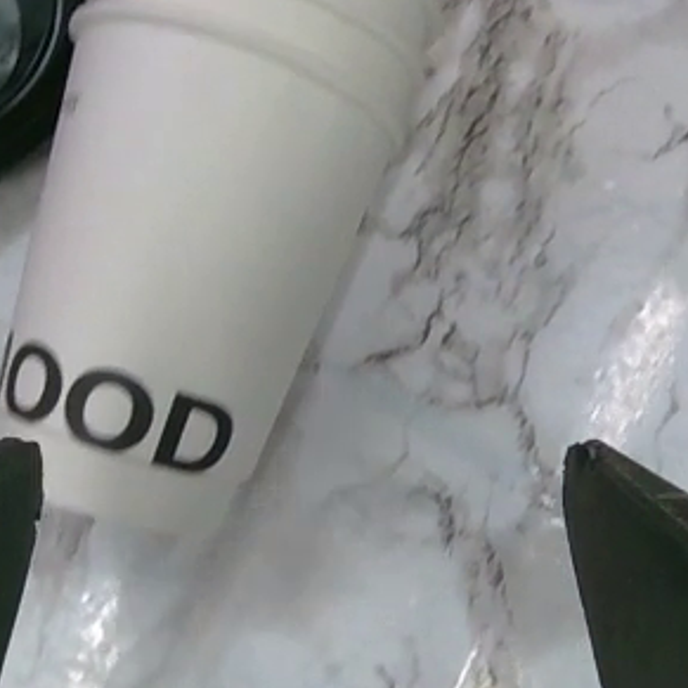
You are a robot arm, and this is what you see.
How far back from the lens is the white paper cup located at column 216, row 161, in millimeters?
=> In this image, the depth of the white paper cup located at column 216, row 161 is roughly 201 millimeters.
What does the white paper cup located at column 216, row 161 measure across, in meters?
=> Edge to edge, the white paper cup located at column 216, row 161 spans 0.070 meters.
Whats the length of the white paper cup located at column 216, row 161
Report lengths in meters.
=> The estimate for the length of the white paper cup located at column 216, row 161 is 0.109 meters.
